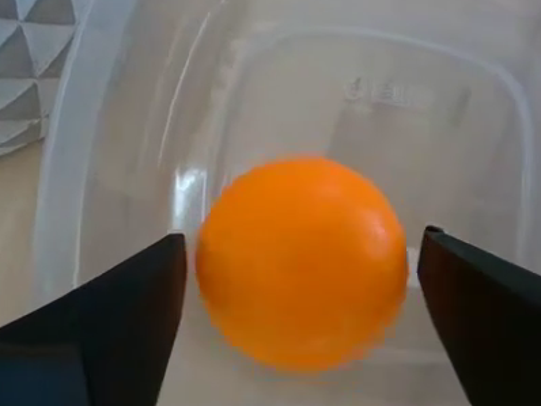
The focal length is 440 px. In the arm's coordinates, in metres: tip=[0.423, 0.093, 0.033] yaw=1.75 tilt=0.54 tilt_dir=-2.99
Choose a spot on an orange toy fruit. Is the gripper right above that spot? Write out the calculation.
Orange toy fruit: pixel (303, 262)
Where the gripper would land: (299, 250)
Error right in the image ≈ -0.003 m
Error up in the image ≈ -0.003 m
Image right, in the arm's axes = (cos(yaw), sin(yaw)) = (cos(1.75), sin(1.75)) = (-0.178, 0.984)
Image up, in the arm's axes = (-sin(yaw), cos(yaw)) = (-0.984, -0.178)
Move = error right · image right + error up · image up = -0.003 · (-0.178, 0.984) + (-0.003) · (-0.984, -0.178) = (0.003, -0.002) m
Goal = tip + move = (0.423, 0.093) + (0.003, -0.002) = (0.426, 0.091) m
Length of the move = √(0.003² + (-0.002)²) = 0.004 m
Lined up (within 0.02 m)? 0.004 < 0.02, so yes
